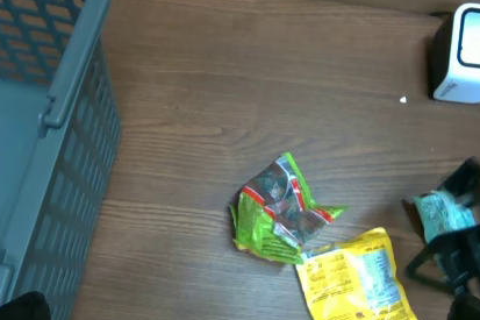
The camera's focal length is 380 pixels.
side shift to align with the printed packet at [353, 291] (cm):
14.2 right
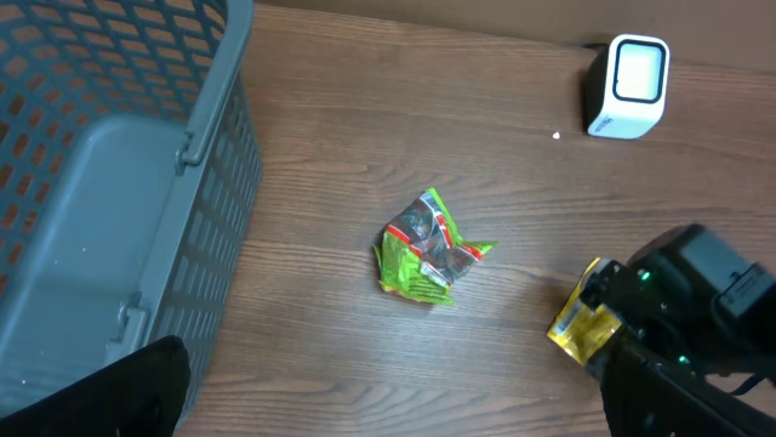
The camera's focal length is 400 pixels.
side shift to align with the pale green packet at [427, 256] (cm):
4.4 right
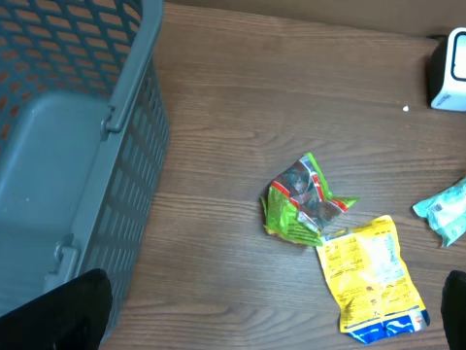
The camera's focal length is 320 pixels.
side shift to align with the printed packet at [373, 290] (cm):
15.3 right
